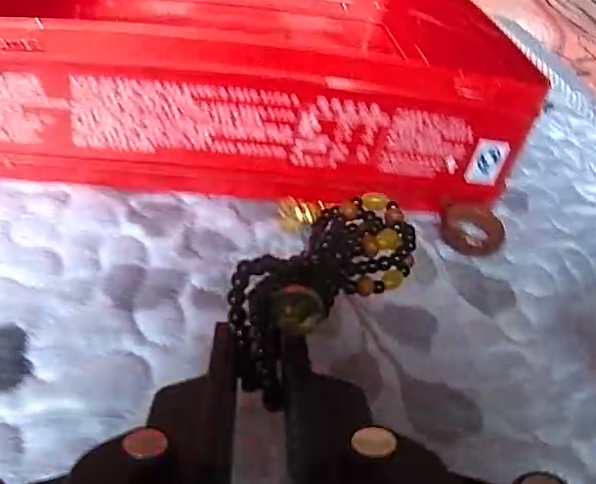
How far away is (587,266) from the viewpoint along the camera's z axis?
22.6cm

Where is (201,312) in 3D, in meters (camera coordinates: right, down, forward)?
(-0.030, 0.022, 0.167)

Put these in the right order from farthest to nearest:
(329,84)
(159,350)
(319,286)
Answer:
(329,84) > (159,350) > (319,286)

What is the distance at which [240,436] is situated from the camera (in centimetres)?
14.0

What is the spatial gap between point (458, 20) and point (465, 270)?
149mm

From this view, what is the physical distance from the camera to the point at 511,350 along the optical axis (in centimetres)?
18.3

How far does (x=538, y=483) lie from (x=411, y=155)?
0.157 m

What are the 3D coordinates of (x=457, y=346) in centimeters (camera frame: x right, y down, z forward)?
(5.5, 3.6, 17.9)

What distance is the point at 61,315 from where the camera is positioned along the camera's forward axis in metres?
0.154

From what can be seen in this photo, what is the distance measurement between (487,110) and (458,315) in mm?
78

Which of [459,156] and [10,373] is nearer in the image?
[10,373]

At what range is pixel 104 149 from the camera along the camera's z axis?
18.8 centimetres

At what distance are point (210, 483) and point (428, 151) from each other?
16.4cm

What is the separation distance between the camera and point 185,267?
17.9cm

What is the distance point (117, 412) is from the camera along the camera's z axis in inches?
5.36

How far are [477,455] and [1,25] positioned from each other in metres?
0.200

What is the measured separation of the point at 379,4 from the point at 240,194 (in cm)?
24.9

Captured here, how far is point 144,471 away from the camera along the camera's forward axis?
0.233ft

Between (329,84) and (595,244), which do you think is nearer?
(329,84)

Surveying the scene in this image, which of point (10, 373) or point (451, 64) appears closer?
point (10, 373)

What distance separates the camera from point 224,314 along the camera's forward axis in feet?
0.552

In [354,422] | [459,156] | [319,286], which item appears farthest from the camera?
[459,156]

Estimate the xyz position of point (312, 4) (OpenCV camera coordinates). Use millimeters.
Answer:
(12, -175, 376)
